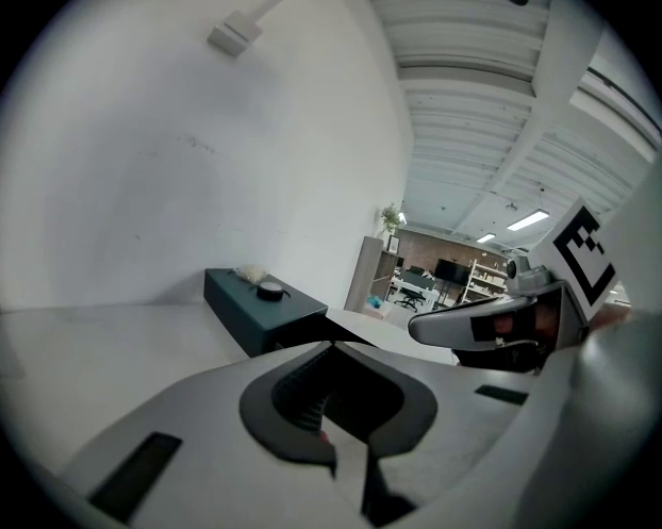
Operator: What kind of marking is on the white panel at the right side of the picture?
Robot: a black, blocky square-edged pattern
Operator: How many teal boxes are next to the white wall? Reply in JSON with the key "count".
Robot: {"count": 1}
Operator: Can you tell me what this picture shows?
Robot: A wide-angle view past a grey and black gripper shows a dark teal box with small items on it beside a white wall, with an office-like room in the background.
Operator: Tell me the distance between the camera and the spot near (x=270, y=290). In centimeters, please. Answer in JSON.
Robot: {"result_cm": 27.0}
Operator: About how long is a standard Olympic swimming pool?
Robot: 50 metres
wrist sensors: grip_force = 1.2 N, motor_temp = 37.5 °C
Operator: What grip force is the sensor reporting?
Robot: The grip force is 1.2 N.
